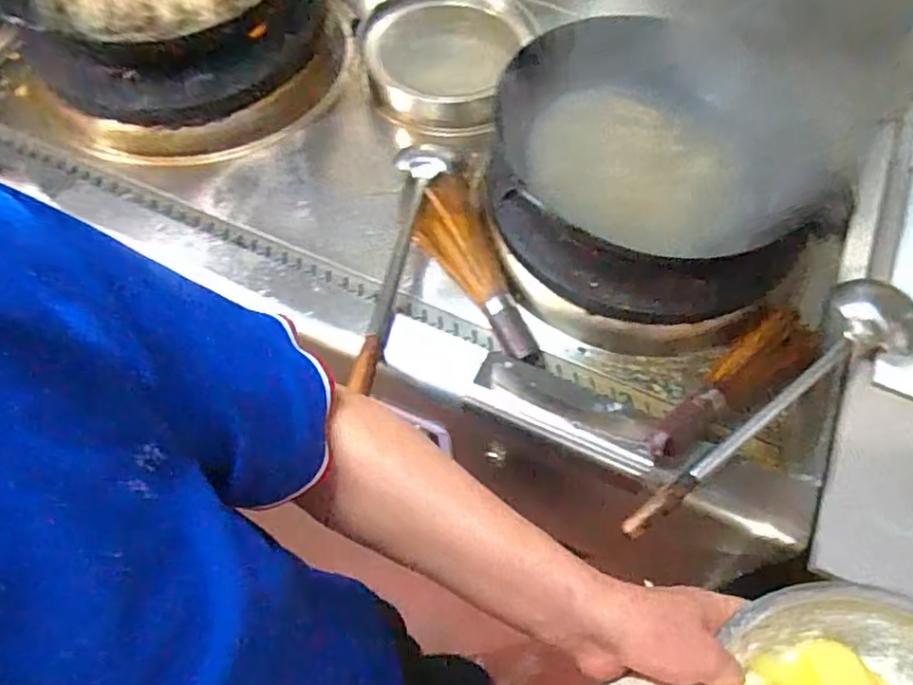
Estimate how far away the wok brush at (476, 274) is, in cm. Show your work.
Opposite edges: (443, 174), (523, 362)
True size parallel to the image plane ≈ 28.7 cm
Apparent size = √((523 − 443)² + (362 − 174)²) = 204 px
Focal length ≈ 620 px
Distance = focal length × true size ÷ apparent size = 620 × 28.7 ÷ 204 = 87.2 cm
